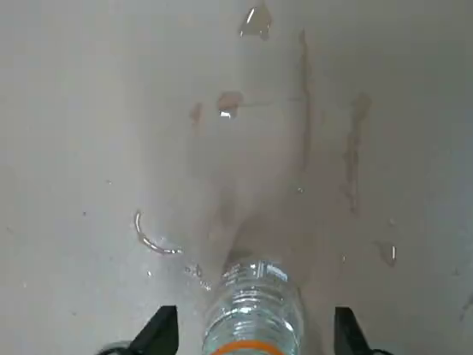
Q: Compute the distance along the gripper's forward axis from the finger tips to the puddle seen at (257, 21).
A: 0.070 m
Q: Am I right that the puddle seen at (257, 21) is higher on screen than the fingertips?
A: yes
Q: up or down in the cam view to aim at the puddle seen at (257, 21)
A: up
